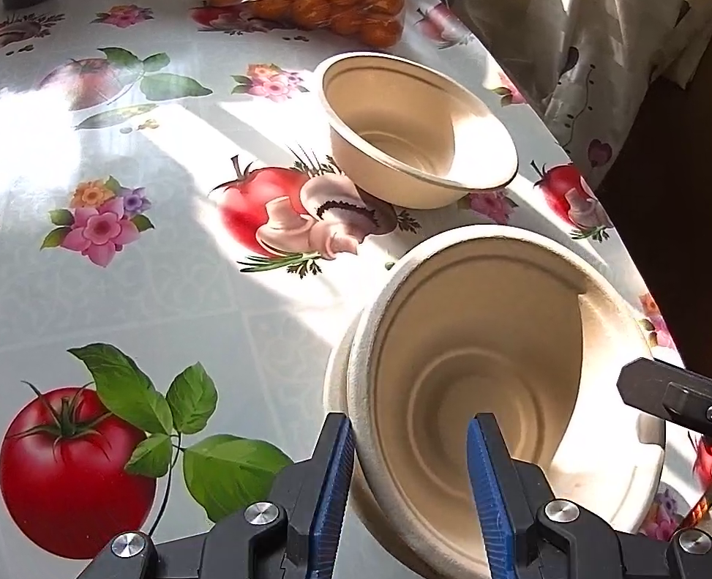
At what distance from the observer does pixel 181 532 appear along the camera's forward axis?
0.140m

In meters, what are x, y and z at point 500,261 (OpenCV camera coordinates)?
(0.055, -0.011, 0.166)

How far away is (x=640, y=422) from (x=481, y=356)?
0.238 feet

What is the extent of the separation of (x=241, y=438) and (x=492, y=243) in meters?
0.123

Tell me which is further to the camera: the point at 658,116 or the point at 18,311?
the point at 658,116

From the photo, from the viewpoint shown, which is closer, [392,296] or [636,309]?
[392,296]

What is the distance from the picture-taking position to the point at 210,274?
0.205 m

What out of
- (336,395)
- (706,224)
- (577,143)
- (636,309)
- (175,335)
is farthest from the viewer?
(706,224)

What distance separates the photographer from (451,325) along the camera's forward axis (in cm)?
16.8

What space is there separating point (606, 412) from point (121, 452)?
194mm

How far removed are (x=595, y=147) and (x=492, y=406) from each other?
1.790 feet

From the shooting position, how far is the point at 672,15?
16.32 inches

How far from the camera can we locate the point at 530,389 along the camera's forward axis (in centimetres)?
17.9

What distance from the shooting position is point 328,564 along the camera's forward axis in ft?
0.246

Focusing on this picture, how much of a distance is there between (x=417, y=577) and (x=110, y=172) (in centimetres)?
25.0

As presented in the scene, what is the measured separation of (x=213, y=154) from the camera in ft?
0.814

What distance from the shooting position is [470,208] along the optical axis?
29.4cm

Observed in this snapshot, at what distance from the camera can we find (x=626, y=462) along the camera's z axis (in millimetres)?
143

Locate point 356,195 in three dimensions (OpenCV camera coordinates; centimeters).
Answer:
(0.0, -5.6, 26.5)

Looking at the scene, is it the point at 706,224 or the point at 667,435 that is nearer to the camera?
the point at 667,435

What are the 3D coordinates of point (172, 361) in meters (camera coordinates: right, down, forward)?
(-0.078, 0.029, 0.176)

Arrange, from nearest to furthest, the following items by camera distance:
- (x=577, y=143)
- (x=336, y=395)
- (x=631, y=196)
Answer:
1. (x=336, y=395)
2. (x=577, y=143)
3. (x=631, y=196)

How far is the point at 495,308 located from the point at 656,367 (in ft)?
0.224
